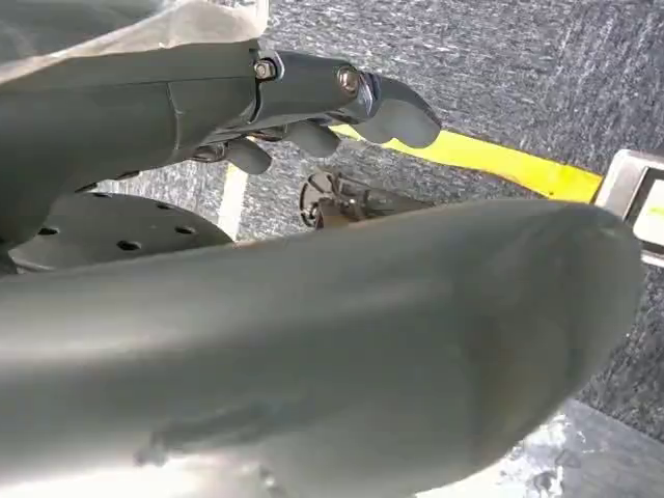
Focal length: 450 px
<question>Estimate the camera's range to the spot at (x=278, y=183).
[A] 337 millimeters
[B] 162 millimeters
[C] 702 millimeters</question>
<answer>C</answer>
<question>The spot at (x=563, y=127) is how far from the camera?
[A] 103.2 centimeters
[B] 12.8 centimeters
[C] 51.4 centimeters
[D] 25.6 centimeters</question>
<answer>C</answer>
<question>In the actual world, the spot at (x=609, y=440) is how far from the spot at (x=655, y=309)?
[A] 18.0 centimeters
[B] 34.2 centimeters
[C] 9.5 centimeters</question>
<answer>A</answer>
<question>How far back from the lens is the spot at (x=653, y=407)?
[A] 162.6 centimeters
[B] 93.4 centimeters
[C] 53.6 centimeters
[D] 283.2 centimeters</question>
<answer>C</answer>
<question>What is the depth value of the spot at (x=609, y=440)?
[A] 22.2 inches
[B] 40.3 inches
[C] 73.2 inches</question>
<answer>A</answer>
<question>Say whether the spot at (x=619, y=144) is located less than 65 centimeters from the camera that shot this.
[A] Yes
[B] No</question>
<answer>A</answer>
